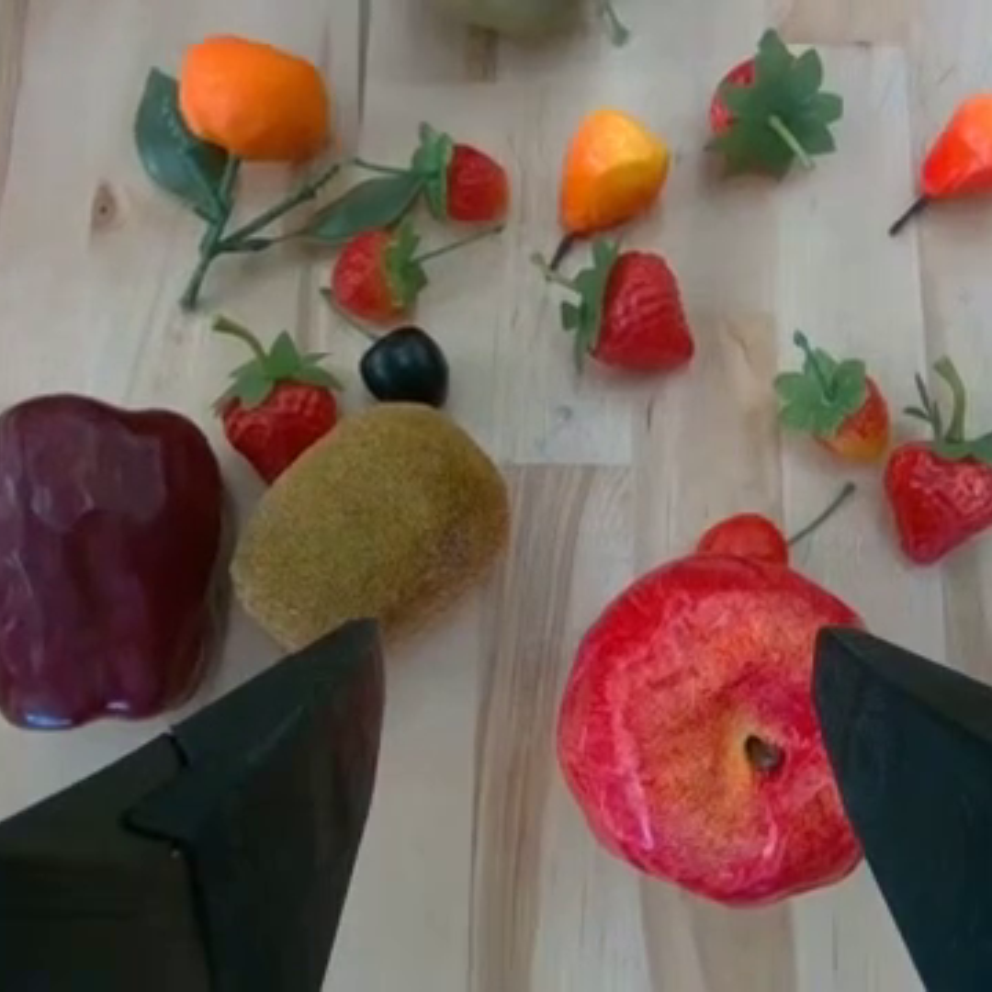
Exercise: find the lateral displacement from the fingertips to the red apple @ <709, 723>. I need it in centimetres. For the red apple @ <709, 723>: 2.8 centimetres to the right.
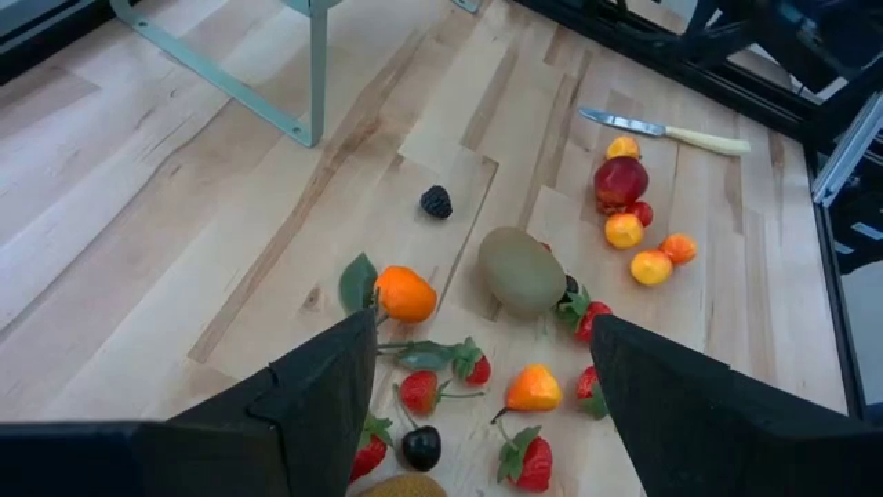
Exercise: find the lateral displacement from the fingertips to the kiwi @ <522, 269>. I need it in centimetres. For the kiwi @ <522, 269>: 4.4 centimetres to the right.
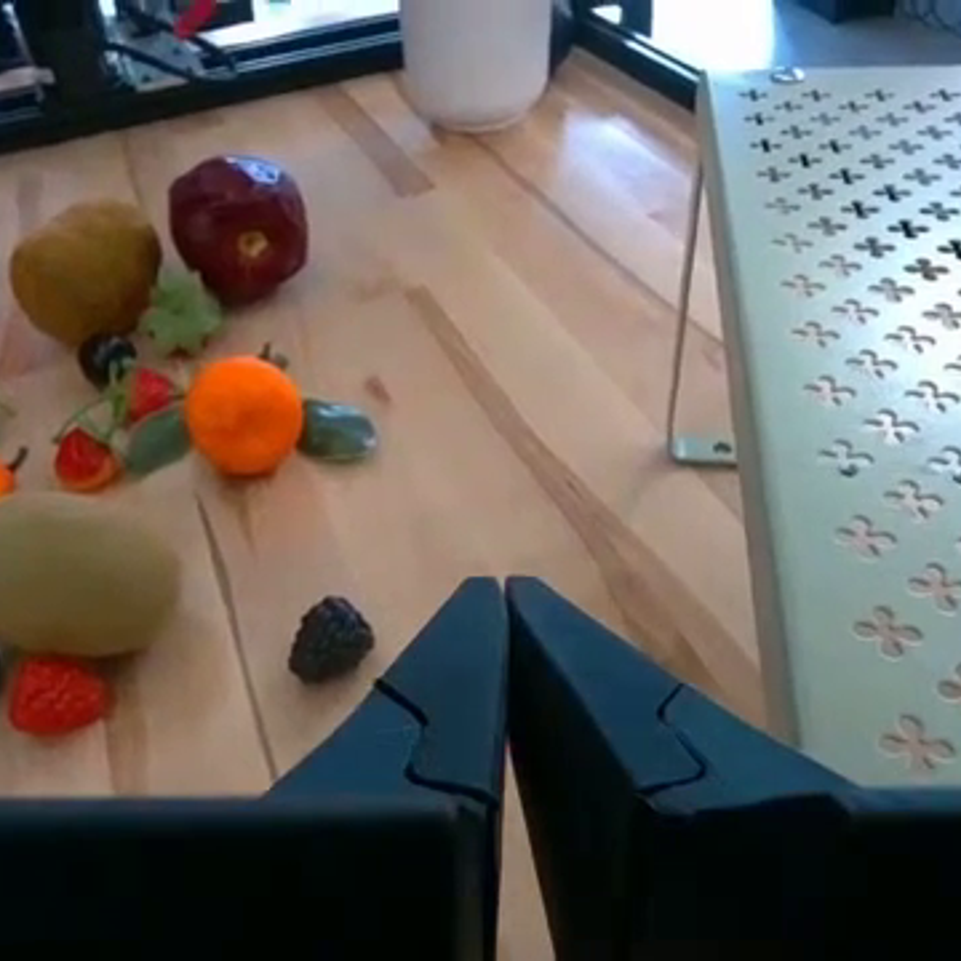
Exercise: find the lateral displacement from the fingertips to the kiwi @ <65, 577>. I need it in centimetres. For the kiwi @ <65, 577>: 12.1 centimetres to the left.
